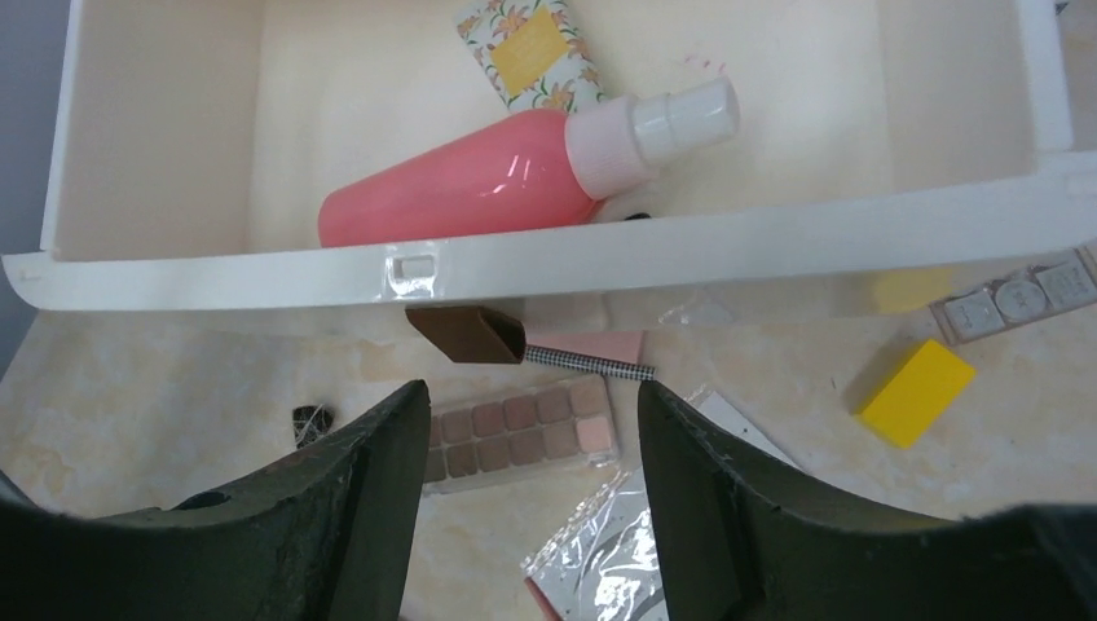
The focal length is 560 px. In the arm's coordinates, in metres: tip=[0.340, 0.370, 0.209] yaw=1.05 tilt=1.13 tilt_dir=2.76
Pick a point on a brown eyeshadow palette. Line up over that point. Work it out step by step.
Brown eyeshadow palette: pixel (515, 434)
Going straight down, the gripper lands at: (633, 424)
Gap right in the image: about -0.071 m
Gap up in the image: about -0.005 m
Image right, in the arm's axes = (cos(yaw), sin(yaw)) = (cos(1.05), sin(1.05)) = (0.498, 0.867)
Image up, in the arm's axes = (-sin(yaw), cos(yaw)) = (-0.867, 0.498)
Move = gap right * image right + gap up * image up = -0.071 * (0.498, 0.867) + (-0.005) * (-0.867, 0.498) = (-0.031, -0.064) m
Goal = tip + move = (0.340, 0.370) + (-0.031, -0.064) = (0.309, 0.306) m
Length of the move = sqrt((-0.031)^2 + (-0.064)^2) = 0.071 m
Already lined up (within 0.02 m)? 0.071 >= 0.02, so no
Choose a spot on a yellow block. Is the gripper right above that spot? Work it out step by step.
Yellow block: pixel (912, 400)
Going straight down, the gripper lands at: (633, 424)
Gap right in the image: about 0.138 m
Gap up in the image: about 0.007 m
Image right, in the arm's axes = (cos(yaw), sin(yaw)) = (cos(1.05), sin(1.05)) = (0.498, 0.867)
Image up, in the arm's axes = (-sin(yaw), cos(yaw)) = (-0.867, 0.498)
Move = gap right * image right + gap up * image up = 0.138 * (0.498, 0.867) + 0.007 * (-0.867, 0.498) = (0.063, 0.123) m
Goal = tip + move = (0.340, 0.370) + (0.063, 0.123) = (0.403, 0.493) m
Length of the move = sqrt(0.063^2 + 0.123^2) = 0.138 m
Lined up (within 0.02 m)? 0.138 >= 0.02, so no
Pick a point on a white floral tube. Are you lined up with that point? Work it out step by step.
White floral tube: pixel (519, 32)
Going straight down, the gripper lands at: (633, 424)
Gap right in the image: about -0.008 m
Gap up in the image: about 0.119 m
Image right, in the arm's axes = (cos(yaw), sin(yaw)) = (cos(1.05), sin(1.05)) = (0.498, 0.867)
Image up, in the arm's axes = (-sin(yaw), cos(yaw)) = (-0.867, 0.498)
Move = gap right * image right + gap up * image up = -0.008 * (0.498, 0.867) + 0.119 * (-0.867, 0.498) = (-0.107, 0.052) m
Goal = tip + move = (0.340, 0.370) + (-0.107, 0.052) = (0.233, 0.422) m
Length of the move = sqrt((-0.107)^2 + 0.052^2) = 0.119 m
Lined up (within 0.02 m)? 0.119 >= 0.02, so no
